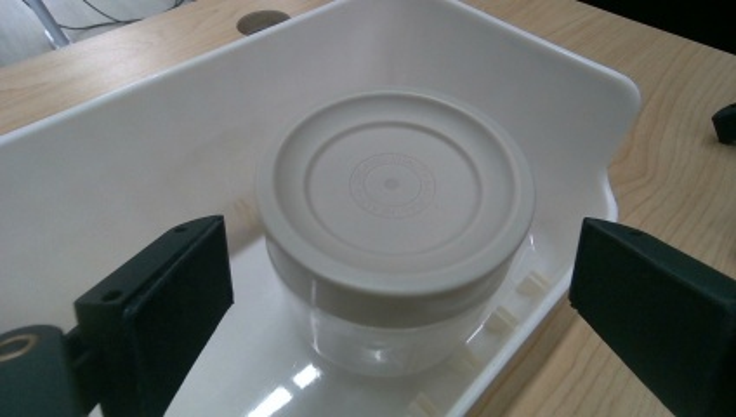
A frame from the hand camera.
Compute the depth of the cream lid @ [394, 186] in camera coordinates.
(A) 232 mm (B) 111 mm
B
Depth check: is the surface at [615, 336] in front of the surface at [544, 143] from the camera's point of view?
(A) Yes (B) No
A
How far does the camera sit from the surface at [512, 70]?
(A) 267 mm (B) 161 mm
B
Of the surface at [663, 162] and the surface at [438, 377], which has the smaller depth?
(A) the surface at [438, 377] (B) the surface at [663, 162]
A
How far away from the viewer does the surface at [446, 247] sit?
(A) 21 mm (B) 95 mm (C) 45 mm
B
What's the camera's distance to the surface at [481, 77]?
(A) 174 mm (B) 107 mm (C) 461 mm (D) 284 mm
A
